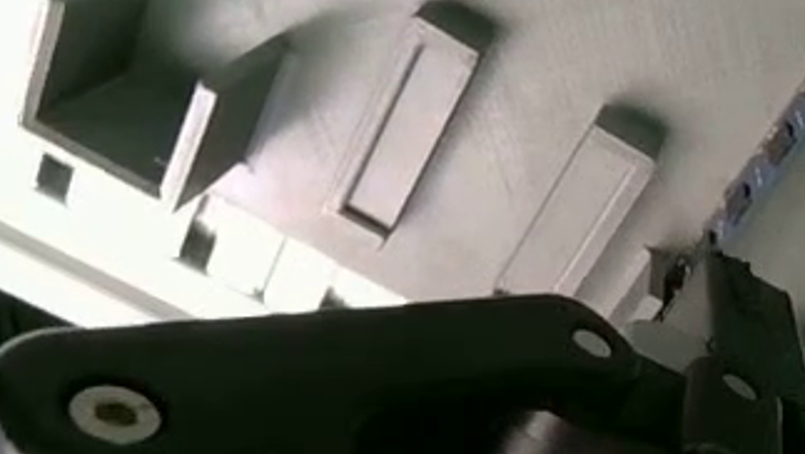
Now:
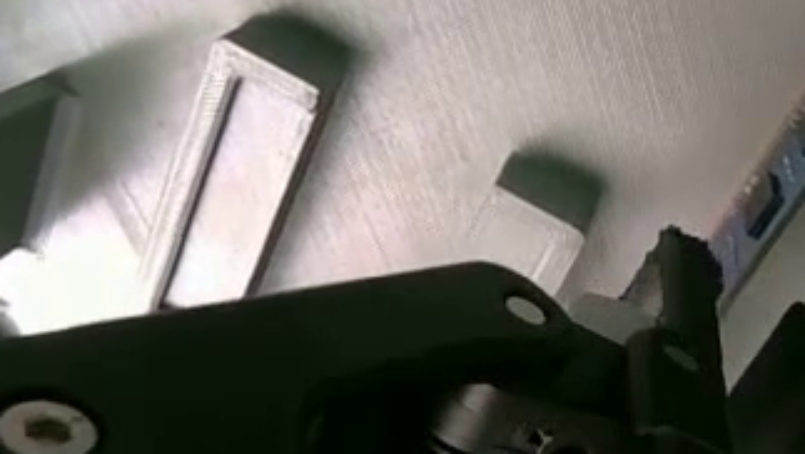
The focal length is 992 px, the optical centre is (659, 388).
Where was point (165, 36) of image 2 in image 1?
[365, 13]
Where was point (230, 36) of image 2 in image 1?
[418, 14]
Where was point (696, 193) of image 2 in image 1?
[734, 137]
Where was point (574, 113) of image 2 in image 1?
[649, 78]
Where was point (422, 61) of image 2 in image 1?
[545, 37]
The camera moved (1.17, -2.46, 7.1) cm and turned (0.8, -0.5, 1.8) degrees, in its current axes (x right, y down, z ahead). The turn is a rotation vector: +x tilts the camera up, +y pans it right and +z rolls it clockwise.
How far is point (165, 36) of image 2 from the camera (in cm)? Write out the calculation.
In image 1: (365, 13)
Lens distortion: small
Corrected for the turn = (365, 13) rotated by (-0.8, 0.5, -1.8) degrees = (365, 39)
Parallax in x = 365 - 165 = 200 px
Pixels from centre = 365 - 659 = -294 px
Depth = (focal length · move right - pixels from centre · move ahead) / parallax = (992 · 1.17 - (-294) · 7.1) / 200 = (1160.64 - (-2087.4)) / 200 = 3248.04 / 200 = 16.2 cm
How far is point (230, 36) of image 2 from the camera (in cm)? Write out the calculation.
In image 1: (418, 14)
Lens distortion: small
Corrected for the turn = (418, 14) rotated by (-0.8, 0.5, -1.8) degrees = (417, 38)
Parallax in x = 417 - 230 = 187 px
Pixels from centre = 417 - 659 = -242 px
Depth = (focal length · move right - pixels from centre · move ahead) / parallax = (992 · 1.17 - (-242) · 7.1) / 187 = (1160.64 - (-1718.2)) / 187 = 2878.84 / 187 = 15.4 cm
